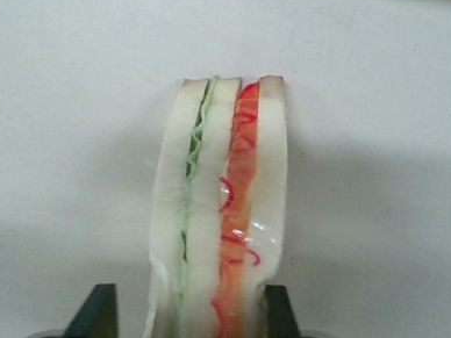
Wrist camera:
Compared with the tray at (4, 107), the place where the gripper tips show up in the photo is lower.
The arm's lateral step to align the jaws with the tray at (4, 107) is 9.3cm left.
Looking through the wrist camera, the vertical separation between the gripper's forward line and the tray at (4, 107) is 6.8cm up.
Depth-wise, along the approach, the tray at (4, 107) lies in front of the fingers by 6.3cm.
